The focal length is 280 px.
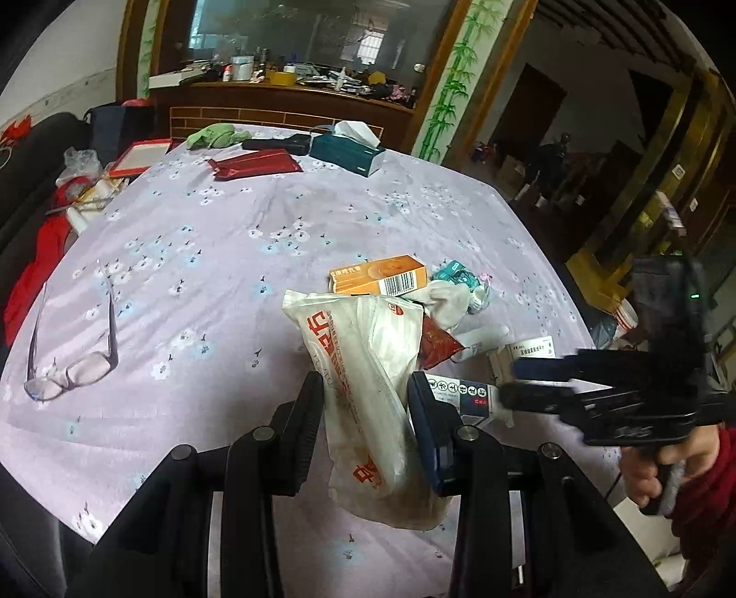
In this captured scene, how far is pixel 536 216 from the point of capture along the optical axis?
2683 mm

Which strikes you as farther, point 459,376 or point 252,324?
point 459,376

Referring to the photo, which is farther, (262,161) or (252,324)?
(262,161)

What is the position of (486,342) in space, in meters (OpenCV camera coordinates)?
(0.137, 0.041, 0.300)

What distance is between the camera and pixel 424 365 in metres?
0.27

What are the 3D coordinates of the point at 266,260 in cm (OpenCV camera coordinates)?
(-12.1, -5.5, 32.3)

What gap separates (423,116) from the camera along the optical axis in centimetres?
97.0

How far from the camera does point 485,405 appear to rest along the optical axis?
0.22 meters

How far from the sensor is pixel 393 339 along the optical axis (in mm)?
130

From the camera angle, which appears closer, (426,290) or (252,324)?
(252,324)

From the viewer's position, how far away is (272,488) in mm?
63

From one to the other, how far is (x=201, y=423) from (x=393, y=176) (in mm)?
588

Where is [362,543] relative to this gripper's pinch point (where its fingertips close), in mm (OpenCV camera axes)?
(-3, 143, 27)

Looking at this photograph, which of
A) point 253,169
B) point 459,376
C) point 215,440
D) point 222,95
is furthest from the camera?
point 222,95

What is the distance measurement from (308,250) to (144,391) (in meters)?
0.26

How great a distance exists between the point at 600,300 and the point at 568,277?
34.8 centimetres

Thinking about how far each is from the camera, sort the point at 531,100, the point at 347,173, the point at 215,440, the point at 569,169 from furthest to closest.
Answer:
the point at 531,100, the point at 569,169, the point at 347,173, the point at 215,440

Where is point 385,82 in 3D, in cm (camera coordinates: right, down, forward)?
(7.6, -91.0, 88.6)

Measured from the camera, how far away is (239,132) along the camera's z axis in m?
0.52

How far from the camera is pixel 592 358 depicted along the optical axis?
0.563ft

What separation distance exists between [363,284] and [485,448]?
23.0 centimetres

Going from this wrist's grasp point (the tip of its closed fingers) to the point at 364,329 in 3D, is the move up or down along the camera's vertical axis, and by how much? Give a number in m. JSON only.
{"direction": "up", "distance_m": 0.025}

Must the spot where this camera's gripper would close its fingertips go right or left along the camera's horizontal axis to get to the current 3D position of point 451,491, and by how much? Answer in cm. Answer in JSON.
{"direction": "right", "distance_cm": 2.4}

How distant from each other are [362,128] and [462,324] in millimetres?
454

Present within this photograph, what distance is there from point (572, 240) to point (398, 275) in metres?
2.87

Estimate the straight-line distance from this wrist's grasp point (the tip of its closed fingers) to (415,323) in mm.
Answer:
37

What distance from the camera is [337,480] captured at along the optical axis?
4.25 inches
